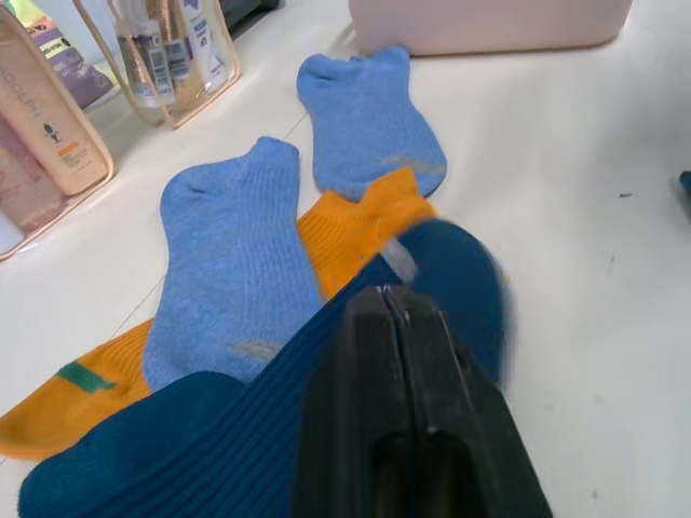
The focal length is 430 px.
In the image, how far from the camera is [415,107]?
0.31 meters

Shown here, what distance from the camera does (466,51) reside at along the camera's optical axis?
35.5 cm

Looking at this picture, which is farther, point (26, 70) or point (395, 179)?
point (26, 70)

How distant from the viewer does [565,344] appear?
16.3cm

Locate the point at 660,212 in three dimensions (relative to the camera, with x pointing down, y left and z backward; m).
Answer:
(-0.022, -0.147, -0.198)

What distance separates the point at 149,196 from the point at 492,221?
0.24m

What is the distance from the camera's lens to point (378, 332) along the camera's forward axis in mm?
71

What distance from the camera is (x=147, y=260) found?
0.26m

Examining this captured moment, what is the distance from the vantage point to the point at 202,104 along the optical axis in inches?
16.00

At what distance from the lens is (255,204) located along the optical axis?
0.26 meters

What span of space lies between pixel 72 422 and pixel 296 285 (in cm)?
11.0

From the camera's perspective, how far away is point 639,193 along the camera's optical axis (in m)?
0.21

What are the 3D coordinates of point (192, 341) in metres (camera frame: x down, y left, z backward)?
(0.037, 0.068, -0.189)

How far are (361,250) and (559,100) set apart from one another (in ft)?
0.59

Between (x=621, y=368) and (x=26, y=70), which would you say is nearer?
(x=621, y=368)

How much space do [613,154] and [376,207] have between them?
0.14m

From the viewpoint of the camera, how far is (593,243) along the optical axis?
0.638ft

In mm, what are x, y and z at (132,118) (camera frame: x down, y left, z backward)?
(-143, 219, -433)

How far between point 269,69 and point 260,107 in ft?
0.28

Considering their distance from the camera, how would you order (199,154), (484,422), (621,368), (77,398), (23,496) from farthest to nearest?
(199,154) > (77,398) > (621,368) > (23,496) > (484,422)

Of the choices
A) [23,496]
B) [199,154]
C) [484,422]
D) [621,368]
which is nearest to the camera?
[484,422]

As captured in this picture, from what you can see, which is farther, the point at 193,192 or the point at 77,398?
the point at 193,192

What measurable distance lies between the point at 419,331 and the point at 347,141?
0.786ft
